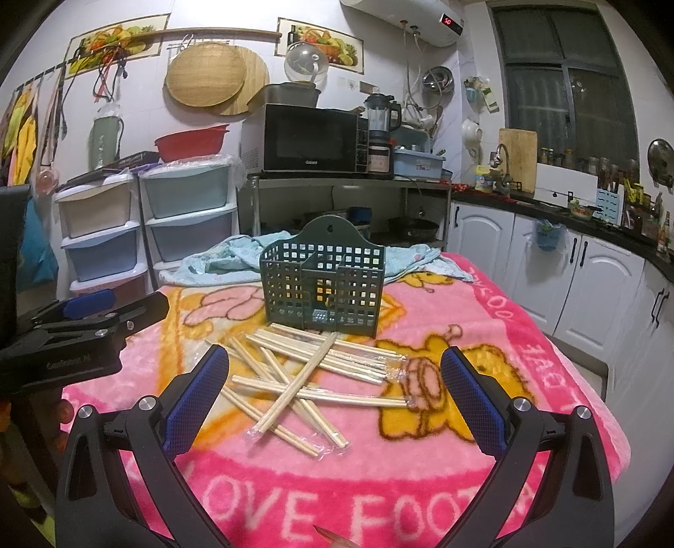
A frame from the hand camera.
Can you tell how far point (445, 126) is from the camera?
That's 1.549 m.
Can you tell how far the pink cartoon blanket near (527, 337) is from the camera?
That's 0.341 m.
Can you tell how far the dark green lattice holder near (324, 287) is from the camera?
That's 0.379 m.
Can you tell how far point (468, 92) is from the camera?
That's 1.368 m.
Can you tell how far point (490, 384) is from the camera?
That's 0.076 m.
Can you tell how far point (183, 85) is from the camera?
That's 0.755 m.
